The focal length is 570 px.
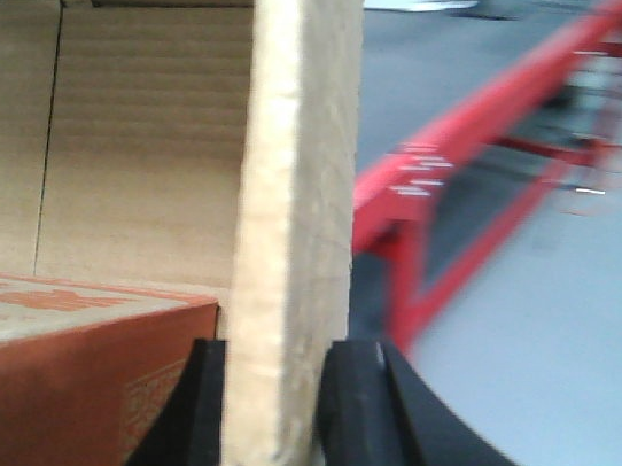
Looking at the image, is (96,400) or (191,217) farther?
(191,217)

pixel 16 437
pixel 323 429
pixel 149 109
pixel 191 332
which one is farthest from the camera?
pixel 149 109

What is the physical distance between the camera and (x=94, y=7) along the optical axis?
287 mm

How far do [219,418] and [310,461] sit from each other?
1.8 cm

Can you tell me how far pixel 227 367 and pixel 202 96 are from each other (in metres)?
0.220

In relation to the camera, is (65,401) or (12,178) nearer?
(65,401)

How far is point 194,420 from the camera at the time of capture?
0.082 m

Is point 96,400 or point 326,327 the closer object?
point 326,327

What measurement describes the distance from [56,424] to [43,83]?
0.214 m

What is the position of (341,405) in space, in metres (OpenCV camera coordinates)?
(0.005, 0.026, 0.086)

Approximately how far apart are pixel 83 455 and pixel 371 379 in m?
0.104

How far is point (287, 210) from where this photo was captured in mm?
76

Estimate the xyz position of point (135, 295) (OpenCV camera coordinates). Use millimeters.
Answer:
(-74, 27, 240)

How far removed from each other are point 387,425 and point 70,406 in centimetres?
9.6

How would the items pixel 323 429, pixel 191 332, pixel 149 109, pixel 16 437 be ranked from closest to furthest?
pixel 323 429 → pixel 16 437 → pixel 191 332 → pixel 149 109

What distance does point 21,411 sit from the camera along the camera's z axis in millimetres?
123

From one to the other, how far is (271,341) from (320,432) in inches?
1.05

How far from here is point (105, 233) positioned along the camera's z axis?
282mm

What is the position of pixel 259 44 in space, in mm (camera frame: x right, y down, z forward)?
(-7, -27, 79)

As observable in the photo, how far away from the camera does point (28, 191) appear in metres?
0.295

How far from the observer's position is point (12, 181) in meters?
0.297

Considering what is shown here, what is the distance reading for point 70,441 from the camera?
0.149m

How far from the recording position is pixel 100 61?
285 millimetres
